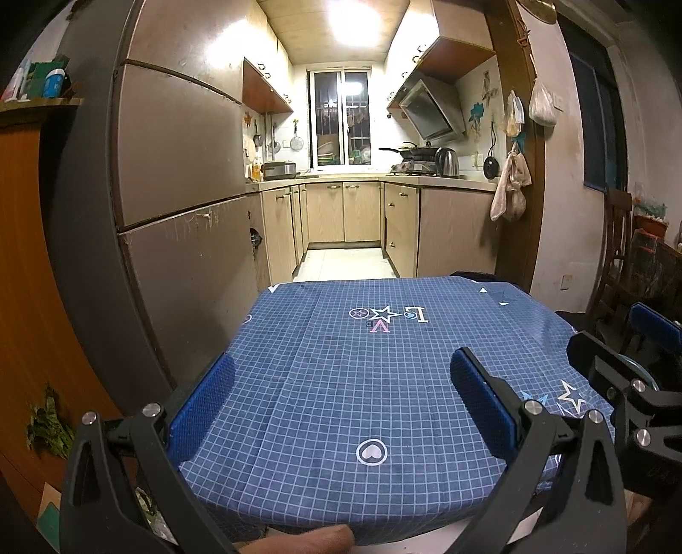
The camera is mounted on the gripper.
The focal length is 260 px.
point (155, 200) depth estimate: 16.3 in
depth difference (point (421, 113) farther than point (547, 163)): 41.3 in
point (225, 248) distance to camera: 29.4 in
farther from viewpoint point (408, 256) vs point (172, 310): Point (408, 256)
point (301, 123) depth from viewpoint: 105.3 in
